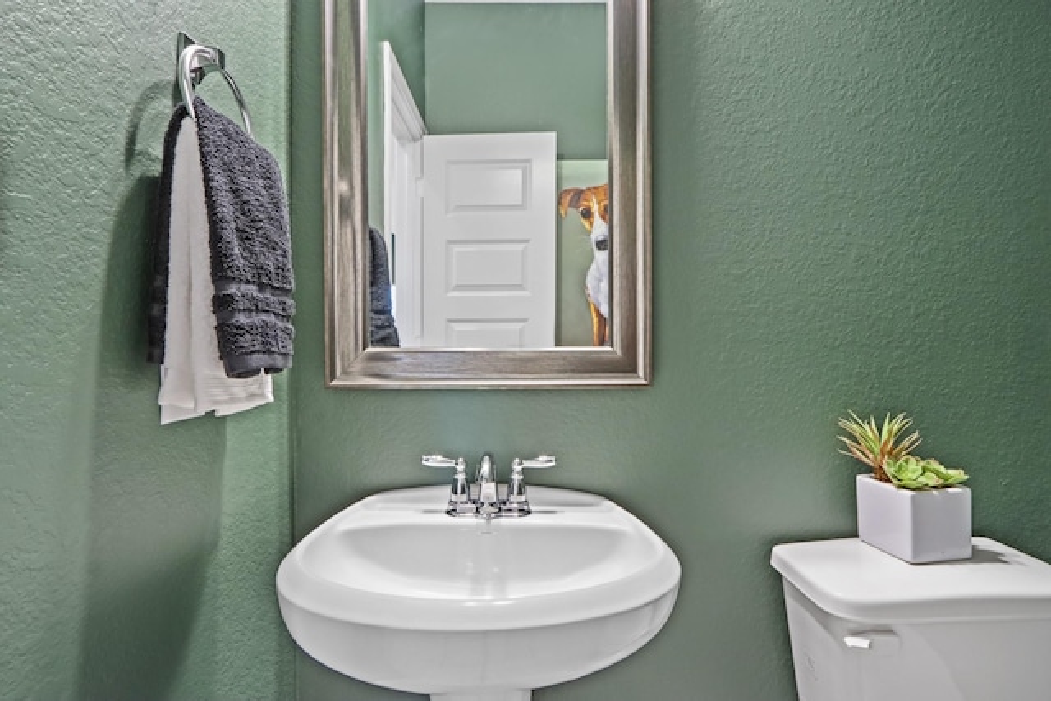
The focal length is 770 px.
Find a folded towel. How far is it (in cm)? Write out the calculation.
Position in the image: (194, 299)
Opposite edges: (178, 112), (207, 411)
Size in pixels = √((207 − 178)² + (411 − 112)²) = 300 px
Physical size ≈ 38.6 cm
Depth = focal length × physical size ÷ size in pixels = 770 × 38.6 ÷ 300 = 99.1 cm
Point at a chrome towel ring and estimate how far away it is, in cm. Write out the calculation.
Position in the image: (199, 69)
Opposite edges: (179, 33), (250, 135)
Size in pixels = √((250 − 179)² + (135 − 33)²) = 124 px
Physical size ≈ 17.2 cm
Depth = focal length × physical size ÷ size in pixels = 770 × 17.2 ÷ 124 = 106.8 cm
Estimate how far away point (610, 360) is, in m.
1.39
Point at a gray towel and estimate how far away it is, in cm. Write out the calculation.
Position in the image: (247, 248)
Opposite edges: (224, 117), (263, 370)
Size in pixels = √((263 − 224)² + (370 − 117)²) = 256 px
Physical size ≈ 34.1 cm
Depth = focal length × physical size ÷ size in pixels = 770 × 34.1 ÷ 256 = 102.6 cm
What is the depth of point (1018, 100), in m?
1.41
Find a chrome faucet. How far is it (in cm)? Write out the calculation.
Position in the image: (488, 486)
Opposite edges: (422, 462), (552, 467)
Size in pixels = √((552 − 422)² + (467 − 462)²) = 130 px
Physical size ≈ 22.0 cm
Depth = focal length × physical size ÷ size in pixels = 770 × 22.0 ÷ 130 = 130.3 cm
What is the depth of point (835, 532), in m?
1.40
